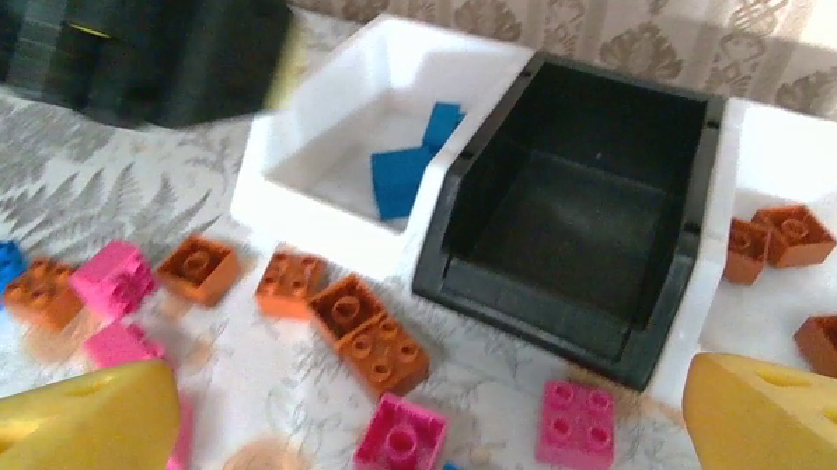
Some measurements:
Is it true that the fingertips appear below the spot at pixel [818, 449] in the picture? No
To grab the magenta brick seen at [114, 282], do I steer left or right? Left
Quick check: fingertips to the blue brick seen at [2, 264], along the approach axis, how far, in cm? 18.6 centimeters
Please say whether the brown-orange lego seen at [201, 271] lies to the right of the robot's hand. No
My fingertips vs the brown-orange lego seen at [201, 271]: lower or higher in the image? Lower
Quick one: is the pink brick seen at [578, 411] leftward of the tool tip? No
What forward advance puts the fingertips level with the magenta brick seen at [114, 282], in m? 0.168 meters
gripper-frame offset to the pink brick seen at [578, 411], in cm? Right by 6.9 centimeters / down by 12.8 centimeters / forward by 10.7 centimeters
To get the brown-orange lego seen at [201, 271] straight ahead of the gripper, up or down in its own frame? Down
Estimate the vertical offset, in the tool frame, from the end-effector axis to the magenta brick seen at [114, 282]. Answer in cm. Down by 10.0 centimeters
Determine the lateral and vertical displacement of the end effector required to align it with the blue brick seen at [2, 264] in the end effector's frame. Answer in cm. Left by 23.6 centimeters / down by 10.1 centimeters
